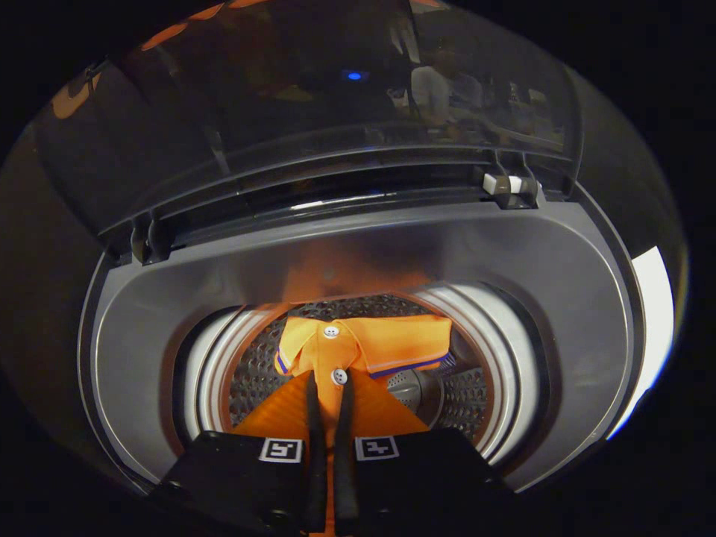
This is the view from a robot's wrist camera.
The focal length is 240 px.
Please report the distance between the lens and point column 365, row 415. Give it in cm.
Answer:
Its depth is about 9.0cm.
Please report the distance between the lens and point column 255, row 432. Give it in cm.
Answer:
Its depth is about 7.0cm.
Please report the distance between the lens and point column 273, row 446. Give it in cm.
Answer:
Its depth is about 5.7cm.
Please report the distance between the lens and point column 294, row 419. Give it in cm.
Answer:
Its depth is about 8.5cm.
Please report the distance between the lens and point column 277, row 453. Give it in cm.
Answer:
Its depth is about 5.4cm.
Please report the distance between the lens and point column 400, row 430. Give it in cm.
Answer:
Its depth is about 7.8cm.
Judging from the image, how far is point column 277, row 453 from point column 365, row 415 in cm?
Answer:
Best guess: 4.7cm.
distance camera point column 390, row 429
Give it in cm.
Answer:
Around 7.9cm.
